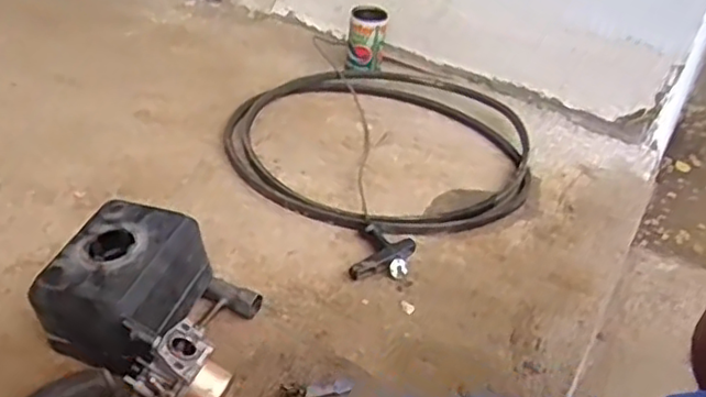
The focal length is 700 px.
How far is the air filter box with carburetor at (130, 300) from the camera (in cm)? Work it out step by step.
Edge pixels: (193, 218), (63, 355)
True size ≈ 15.3 cm
Apparent size = √((193 - 63)² + (355 - 218)²) = 189 px
Depth = focal length × true size / apparent size = 700 × 15.3 / 189 = 56.7 cm
